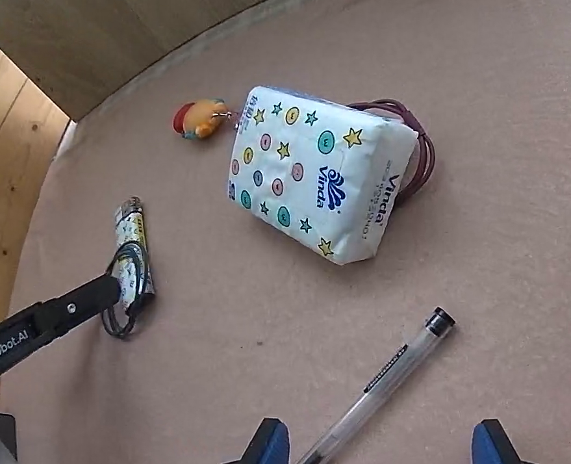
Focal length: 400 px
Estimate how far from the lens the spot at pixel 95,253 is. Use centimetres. 28.0 centimetres
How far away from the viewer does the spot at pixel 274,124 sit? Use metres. 0.155 metres
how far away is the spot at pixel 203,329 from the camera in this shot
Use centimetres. 18.8 centimetres
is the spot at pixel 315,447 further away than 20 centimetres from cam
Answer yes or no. no
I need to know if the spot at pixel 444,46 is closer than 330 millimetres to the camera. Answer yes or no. yes
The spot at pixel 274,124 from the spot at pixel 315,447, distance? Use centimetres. 12.4 centimetres
